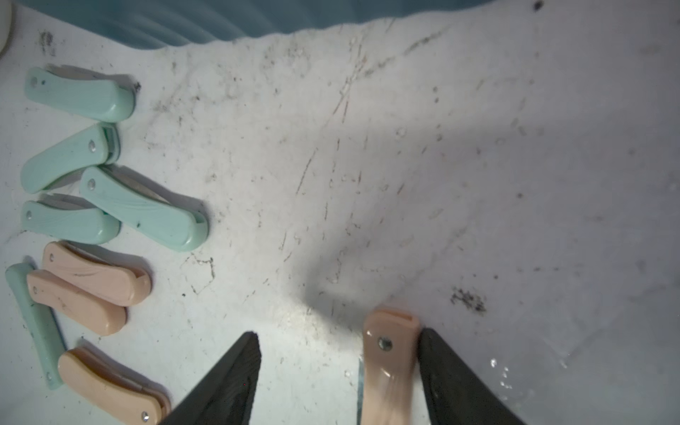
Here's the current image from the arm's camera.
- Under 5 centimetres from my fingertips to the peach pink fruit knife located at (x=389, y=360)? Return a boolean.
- true
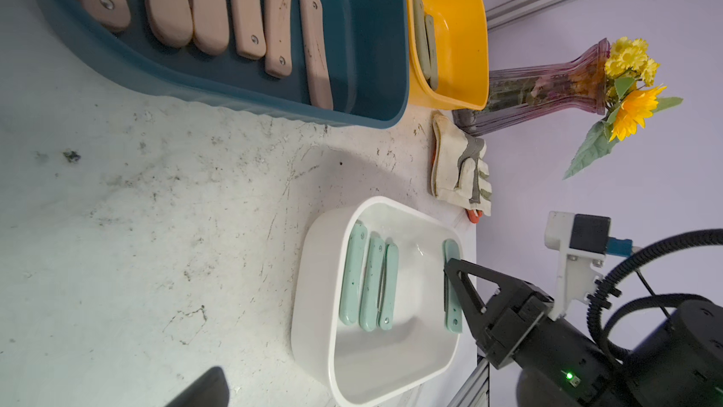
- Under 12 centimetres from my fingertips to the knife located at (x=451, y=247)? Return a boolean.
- false
